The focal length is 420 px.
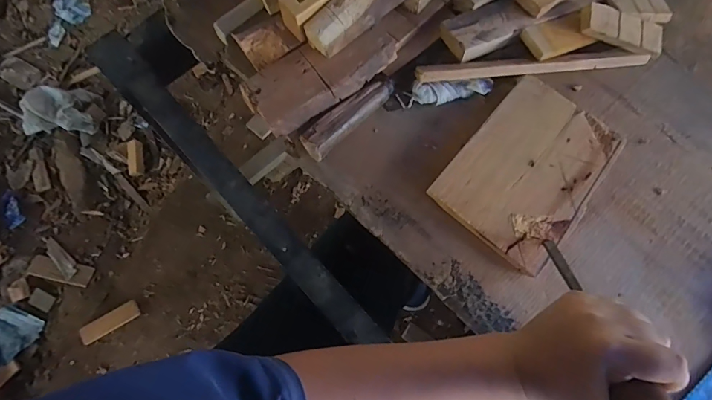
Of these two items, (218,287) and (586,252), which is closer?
(586,252)

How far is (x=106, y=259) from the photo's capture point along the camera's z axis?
3.708 ft

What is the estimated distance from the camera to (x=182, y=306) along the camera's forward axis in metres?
1.074

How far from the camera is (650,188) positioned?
17.98 inches

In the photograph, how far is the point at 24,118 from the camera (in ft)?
4.165

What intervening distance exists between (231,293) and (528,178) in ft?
2.872

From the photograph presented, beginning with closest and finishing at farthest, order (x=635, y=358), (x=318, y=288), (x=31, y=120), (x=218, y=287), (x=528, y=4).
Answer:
(x=635, y=358), (x=318, y=288), (x=528, y=4), (x=218, y=287), (x=31, y=120)

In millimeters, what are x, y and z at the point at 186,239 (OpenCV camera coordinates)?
(-460, 106, 1129)

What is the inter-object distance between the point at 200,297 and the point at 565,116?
3.151 ft

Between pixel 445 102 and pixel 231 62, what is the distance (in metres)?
0.256

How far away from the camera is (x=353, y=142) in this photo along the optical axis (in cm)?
46.7

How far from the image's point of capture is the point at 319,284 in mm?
428

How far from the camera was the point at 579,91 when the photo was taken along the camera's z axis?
49.3 centimetres

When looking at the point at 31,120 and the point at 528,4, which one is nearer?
the point at 528,4

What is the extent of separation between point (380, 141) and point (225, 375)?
0.952 feet

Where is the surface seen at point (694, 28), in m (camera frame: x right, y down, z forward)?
(1.150, -0.582, 1.410)

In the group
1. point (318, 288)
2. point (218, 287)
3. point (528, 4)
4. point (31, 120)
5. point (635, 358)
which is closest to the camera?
point (635, 358)

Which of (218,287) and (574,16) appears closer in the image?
(574,16)

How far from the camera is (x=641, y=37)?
19.43 inches

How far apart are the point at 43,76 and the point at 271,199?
88.7cm

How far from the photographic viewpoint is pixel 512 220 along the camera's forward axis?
42.4 cm

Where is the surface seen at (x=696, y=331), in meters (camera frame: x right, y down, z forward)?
(0.339, 0.131, 0.413)

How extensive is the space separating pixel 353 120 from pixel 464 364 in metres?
0.261
